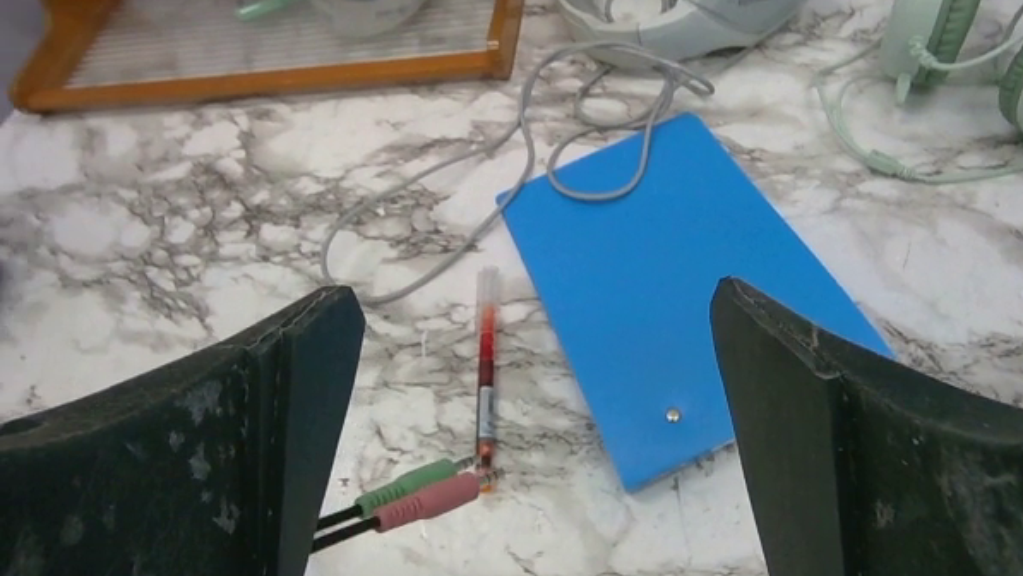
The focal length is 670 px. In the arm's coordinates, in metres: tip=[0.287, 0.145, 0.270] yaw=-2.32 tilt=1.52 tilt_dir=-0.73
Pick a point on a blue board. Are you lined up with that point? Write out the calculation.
Blue board: at (686, 256)
Where the gripper would land, going straight down: (640, 535)
Error right in the picture: about 0.043 m
Error up in the picture: about 0.158 m
Picture right, in the arm's axes = (cos(yaw), sin(yaw)) = (cos(-2.32), sin(-2.32)) = (-0.681, -0.732)
Picture up, in the arm's axes = (-sin(yaw), cos(yaw)) = (0.732, -0.681)
Move = error right * picture right + error up * picture up = 0.043 * (-0.681, -0.732) + 0.158 * (0.732, -0.681) = (0.086, -0.139) m
Target = tip + move = (0.287, 0.145) + (0.086, -0.139) = (0.373, 0.006) m
Distance to move = sqrt(0.086^2 + (-0.139)^2) = 0.163 m
Lined up (within 0.02 m)? 0.163 >= 0.02, so no
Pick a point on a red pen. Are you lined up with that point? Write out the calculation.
Red pen: at (487, 367)
Where the gripper would land, going straight down: (640, 535)
Error right in the picture: about -0.086 m
Error up in the picture: about 0.097 m
Picture right, in the arm's axes = (cos(yaw), sin(yaw)) = (cos(-2.32), sin(-2.32)) = (-0.681, -0.732)
Picture up, in the arm's axes = (-sin(yaw), cos(yaw)) = (0.732, -0.681)
Move = error right * picture right + error up * picture up = -0.086 * (-0.681, -0.732) + 0.097 * (0.732, -0.681) = (0.130, -0.003) m
Target = tip + move = (0.287, 0.145) + (0.130, -0.003) = (0.417, 0.142) m
Distance to move = sqrt(0.130^2 + (-0.003)^2) = 0.130 m
Lined up (within 0.02 m)? 0.130 >= 0.02, so no
